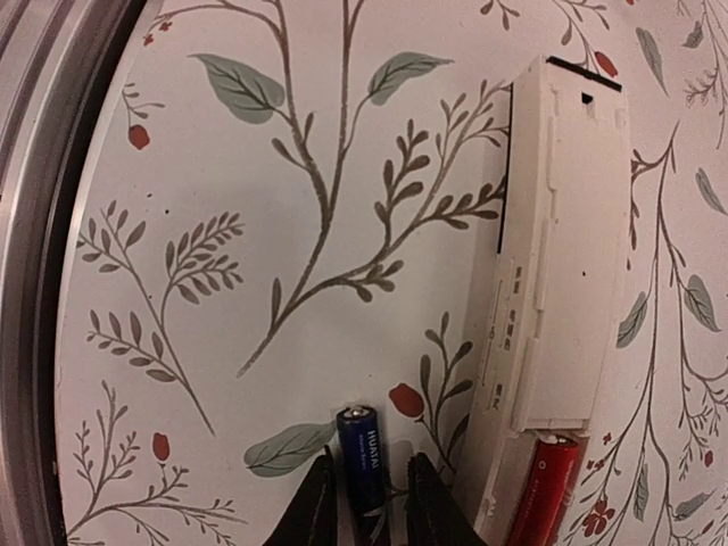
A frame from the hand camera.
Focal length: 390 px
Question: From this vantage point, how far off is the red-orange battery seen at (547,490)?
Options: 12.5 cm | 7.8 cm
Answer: 7.8 cm

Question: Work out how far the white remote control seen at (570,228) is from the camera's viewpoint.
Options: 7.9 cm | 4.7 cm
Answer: 7.9 cm

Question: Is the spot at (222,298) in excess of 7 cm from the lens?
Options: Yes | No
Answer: Yes

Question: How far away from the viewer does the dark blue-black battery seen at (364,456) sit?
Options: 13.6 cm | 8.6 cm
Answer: 8.6 cm

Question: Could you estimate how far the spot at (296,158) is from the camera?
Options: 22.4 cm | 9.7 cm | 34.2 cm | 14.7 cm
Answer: 9.7 cm

